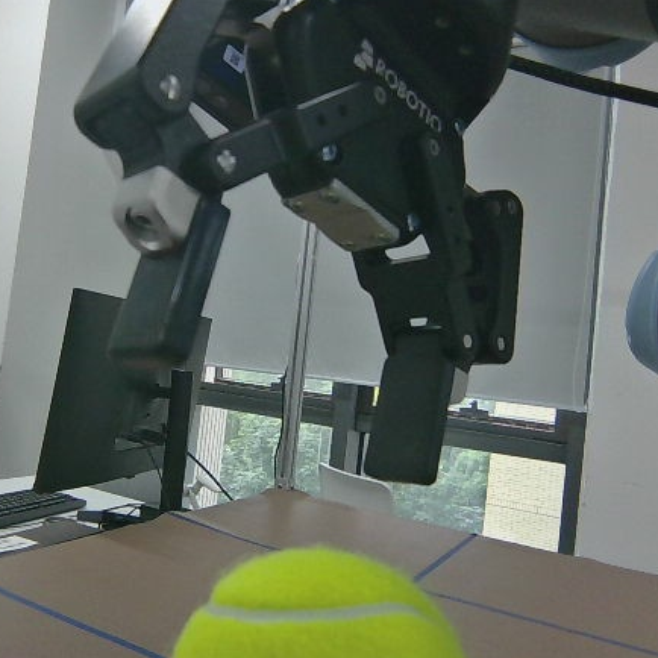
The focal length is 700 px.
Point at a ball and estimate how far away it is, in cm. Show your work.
Pixel: (296, 610)
Opposite edges: (196, 611), (438, 611)
Apparent size = 438 - 196 = 242 px
Real size ≈ 5.1 cm
Depth = focal length * real size / apparent size = 700 * 5.1 / 242 = 14.8 cm
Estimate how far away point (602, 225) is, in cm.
235.4
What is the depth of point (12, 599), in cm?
72.8
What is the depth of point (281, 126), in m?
0.169
